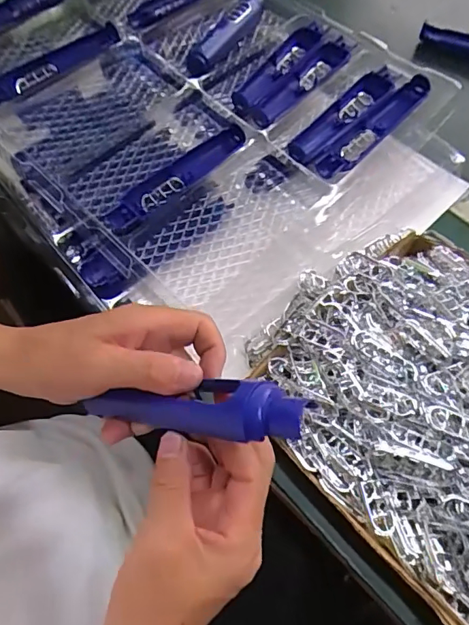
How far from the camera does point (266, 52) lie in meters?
0.592

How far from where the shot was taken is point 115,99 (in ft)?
1.815

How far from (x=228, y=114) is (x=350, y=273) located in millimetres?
251

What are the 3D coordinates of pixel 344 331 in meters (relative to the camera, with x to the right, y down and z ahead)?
(0.096, 0.017, 0.427)

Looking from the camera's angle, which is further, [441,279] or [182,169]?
[182,169]

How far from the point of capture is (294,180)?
541mm

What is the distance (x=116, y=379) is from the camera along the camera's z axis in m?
0.288

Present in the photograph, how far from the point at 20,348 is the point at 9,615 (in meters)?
0.163

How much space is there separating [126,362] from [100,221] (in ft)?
0.813

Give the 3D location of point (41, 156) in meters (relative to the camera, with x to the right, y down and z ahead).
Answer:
(-0.209, -0.169, 0.529)

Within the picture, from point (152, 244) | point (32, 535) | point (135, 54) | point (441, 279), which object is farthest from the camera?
point (135, 54)

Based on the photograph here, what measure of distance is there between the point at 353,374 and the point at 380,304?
74mm

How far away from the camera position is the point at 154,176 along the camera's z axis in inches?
20.27

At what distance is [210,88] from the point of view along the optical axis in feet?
1.898

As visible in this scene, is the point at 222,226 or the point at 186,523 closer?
the point at 186,523

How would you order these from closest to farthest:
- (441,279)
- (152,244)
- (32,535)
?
1. (32,535)
2. (441,279)
3. (152,244)

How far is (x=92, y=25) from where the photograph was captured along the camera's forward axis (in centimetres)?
59.8

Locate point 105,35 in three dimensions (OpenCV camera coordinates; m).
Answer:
(-0.155, -0.333, 0.586)

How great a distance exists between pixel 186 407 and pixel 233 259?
240 millimetres

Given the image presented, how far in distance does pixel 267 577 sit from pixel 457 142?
50.4 cm

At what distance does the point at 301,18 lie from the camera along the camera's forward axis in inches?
23.73

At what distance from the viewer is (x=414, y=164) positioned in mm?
539

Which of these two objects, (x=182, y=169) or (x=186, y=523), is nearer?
(x=186, y=523)
